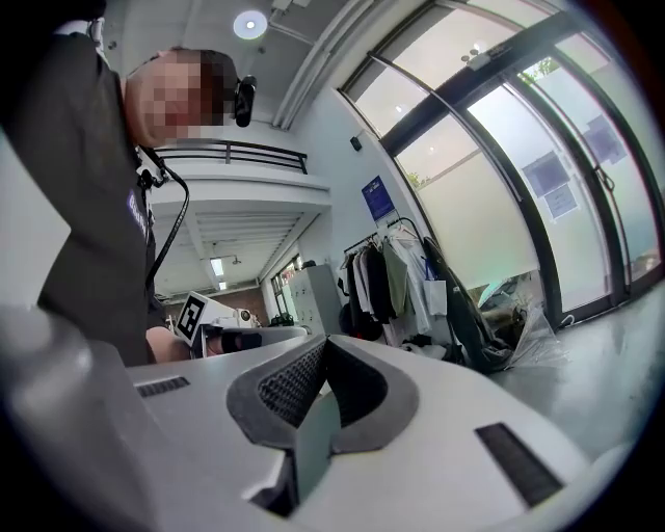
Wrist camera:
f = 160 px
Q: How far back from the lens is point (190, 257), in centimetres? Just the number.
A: 274.0
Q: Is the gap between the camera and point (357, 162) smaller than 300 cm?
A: Yes.
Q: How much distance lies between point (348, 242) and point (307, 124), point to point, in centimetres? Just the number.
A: 262.3
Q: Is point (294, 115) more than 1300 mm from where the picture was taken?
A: Yes.
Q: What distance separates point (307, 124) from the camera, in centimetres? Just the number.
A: 255.8
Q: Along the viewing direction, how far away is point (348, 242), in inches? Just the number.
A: 85.5
